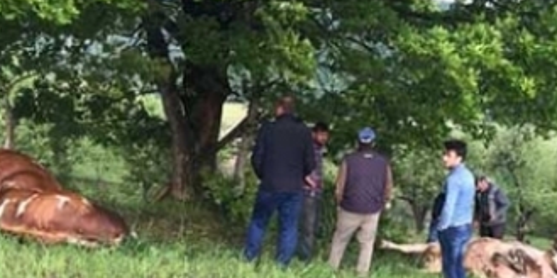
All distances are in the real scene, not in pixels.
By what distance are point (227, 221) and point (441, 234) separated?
524cm

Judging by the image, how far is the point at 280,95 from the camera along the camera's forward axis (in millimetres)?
14868

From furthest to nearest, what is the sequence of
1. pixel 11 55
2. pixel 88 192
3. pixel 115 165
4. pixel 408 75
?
pixel 115 165 → pixel 88 192 → pixel 11 55 → pixel 408 75

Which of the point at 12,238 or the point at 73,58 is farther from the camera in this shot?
the point at 73,58

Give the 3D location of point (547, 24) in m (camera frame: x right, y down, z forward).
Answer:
(3.14, -1.33, 12.09)

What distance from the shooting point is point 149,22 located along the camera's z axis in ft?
46.6

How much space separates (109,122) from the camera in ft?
55.5

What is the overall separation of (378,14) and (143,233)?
4091 mm

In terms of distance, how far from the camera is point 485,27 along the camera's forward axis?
37.8ft

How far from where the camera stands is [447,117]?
41.8 ft

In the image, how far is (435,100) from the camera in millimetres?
12339

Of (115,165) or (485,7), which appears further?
(115,165)

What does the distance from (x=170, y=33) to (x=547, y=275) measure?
6.11 metres

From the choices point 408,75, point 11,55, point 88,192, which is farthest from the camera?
point 88,192

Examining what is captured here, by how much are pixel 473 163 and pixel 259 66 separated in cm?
3081

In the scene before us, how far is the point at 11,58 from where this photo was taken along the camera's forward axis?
15.2 meters

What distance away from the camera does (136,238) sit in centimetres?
1147

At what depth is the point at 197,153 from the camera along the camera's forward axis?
51.0 ft

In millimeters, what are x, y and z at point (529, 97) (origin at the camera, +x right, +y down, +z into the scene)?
(2892, -477, 11922)

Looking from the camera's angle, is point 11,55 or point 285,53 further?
point 11,55

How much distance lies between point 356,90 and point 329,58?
0.60 metres

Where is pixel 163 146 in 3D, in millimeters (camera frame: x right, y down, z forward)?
(-1967, 131, 17474)

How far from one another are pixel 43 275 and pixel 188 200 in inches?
275
